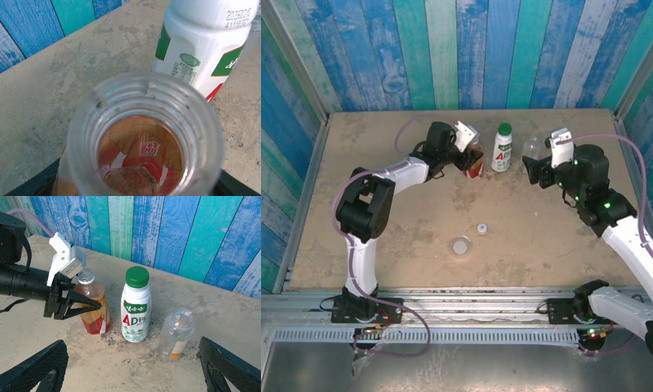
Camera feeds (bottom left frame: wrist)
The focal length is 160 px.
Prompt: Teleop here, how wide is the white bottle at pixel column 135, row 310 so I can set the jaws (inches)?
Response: Roughly 2.4 inches

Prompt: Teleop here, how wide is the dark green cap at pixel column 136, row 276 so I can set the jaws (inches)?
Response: Roughly 1.5 inches

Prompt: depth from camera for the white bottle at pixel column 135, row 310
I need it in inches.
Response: Roughly 11.9 inches

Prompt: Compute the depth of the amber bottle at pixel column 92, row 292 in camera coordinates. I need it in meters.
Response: Roughly 0.318 meters

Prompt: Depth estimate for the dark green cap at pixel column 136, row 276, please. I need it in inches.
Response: Roughly 10.4 inches

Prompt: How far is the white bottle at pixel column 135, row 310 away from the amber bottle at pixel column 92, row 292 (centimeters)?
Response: Roughly 9.3 centimeters

